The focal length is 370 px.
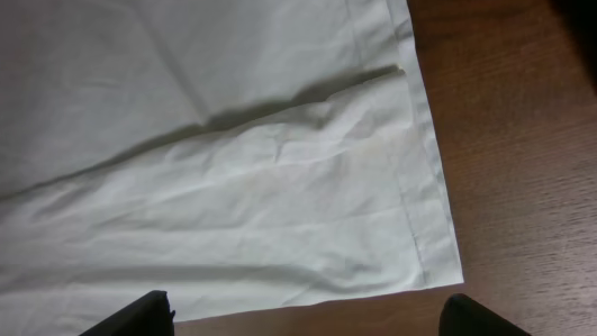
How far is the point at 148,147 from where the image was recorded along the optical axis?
292 mm

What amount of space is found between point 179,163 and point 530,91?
0.248 m

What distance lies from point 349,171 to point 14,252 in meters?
0.328

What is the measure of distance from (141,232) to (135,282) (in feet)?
0.157

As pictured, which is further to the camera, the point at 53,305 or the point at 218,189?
the point at 53,305

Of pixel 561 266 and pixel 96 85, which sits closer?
pixel 561 266

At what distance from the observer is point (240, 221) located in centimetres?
28.1

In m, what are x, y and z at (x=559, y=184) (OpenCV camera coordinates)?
(0.165, 0.011, 0.226)

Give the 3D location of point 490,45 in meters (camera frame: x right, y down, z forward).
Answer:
(0.118, -0.075, 0.222)

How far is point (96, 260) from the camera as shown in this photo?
32.4 centimetres

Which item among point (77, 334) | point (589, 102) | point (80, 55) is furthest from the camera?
point (77, 334)

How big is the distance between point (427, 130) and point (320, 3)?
4.31 inches

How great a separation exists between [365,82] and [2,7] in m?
0.303

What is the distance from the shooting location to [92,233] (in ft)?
1.049

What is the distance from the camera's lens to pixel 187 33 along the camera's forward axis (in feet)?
0.881

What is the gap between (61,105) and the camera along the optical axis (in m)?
0.306

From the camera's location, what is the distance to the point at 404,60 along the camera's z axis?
0.235 meters

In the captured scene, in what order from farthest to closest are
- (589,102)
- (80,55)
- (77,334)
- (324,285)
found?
(77,334)
(80,55)
(324,285)
(589,102)

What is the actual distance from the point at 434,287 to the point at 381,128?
0.118 metres

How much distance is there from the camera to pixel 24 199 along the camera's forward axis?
0.333 m

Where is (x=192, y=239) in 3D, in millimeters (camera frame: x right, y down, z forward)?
(-85, 58, 294)

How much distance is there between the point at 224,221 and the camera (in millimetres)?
284
